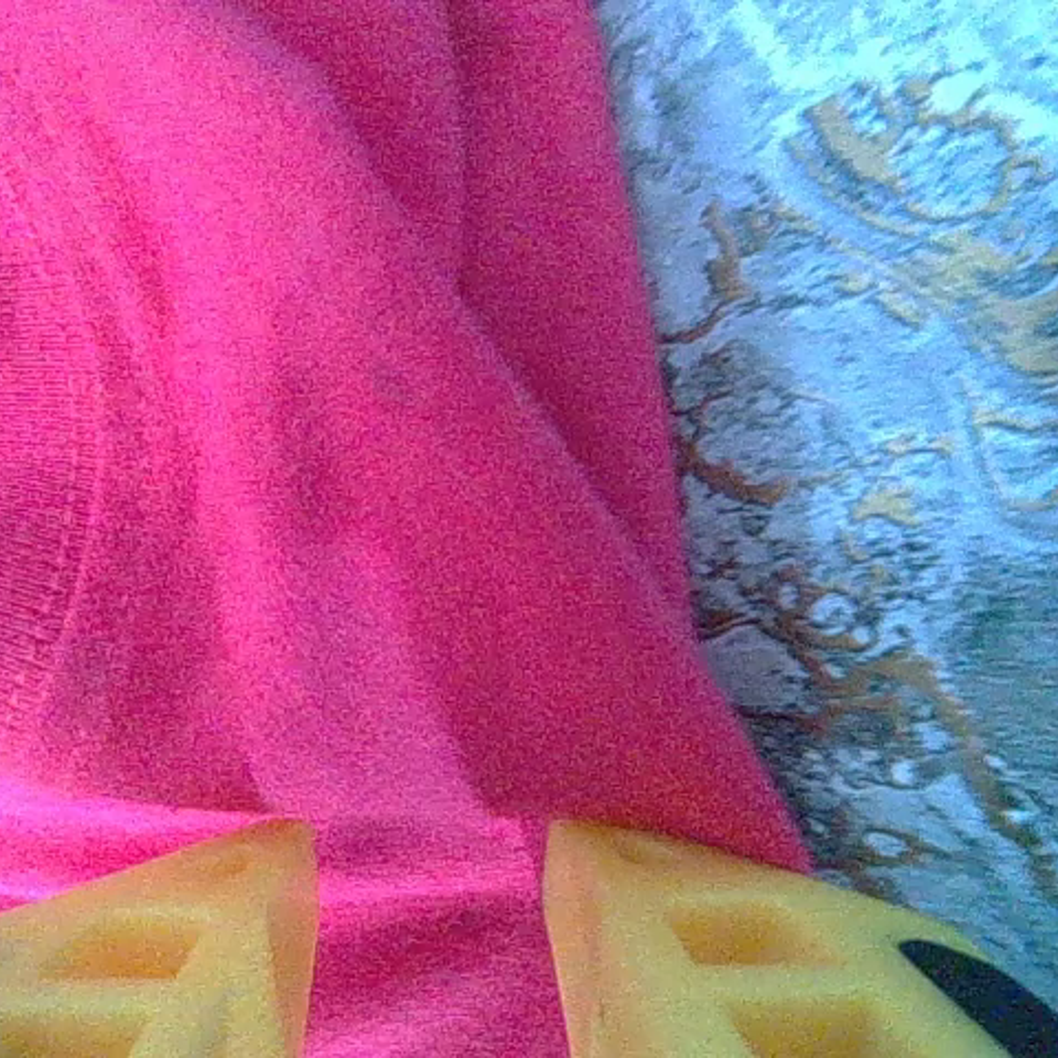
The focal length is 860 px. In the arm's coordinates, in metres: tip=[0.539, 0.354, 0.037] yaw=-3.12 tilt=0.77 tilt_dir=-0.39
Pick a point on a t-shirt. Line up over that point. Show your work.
T-shirt: at (206, 441)
Going straight down, the gripper lands at: (438, 855)
Error right in the picture ≈ -0.024 m
Error up in the picture ≈ 0.045 m
Picture right, in the arm's axes = (cos(yaw), sin(yaw)) = (cos(-3.12), sin(-3.12)) = (-1.000, -0.022)
Picture up, in the arm's axes = (-sin(yaw), cos(yaw)) = (0.022, -1.000)
Move = error right * picture right + error up * picture up = -0.024 * (-1.000, -0.022) + 0.045 * (0.022, -1.000) = (0.025, -0.044) m
Goal = tip + move = (0.539, 0.354) + (0.025, -0.044) = (0.564, 0.310) m
Distance to move = sqrt(0.025^2 + (-0.044)^2) = 0.051 m
Lined up to begin with (within 0.02 m)? 0.051 >= 0.02, so no
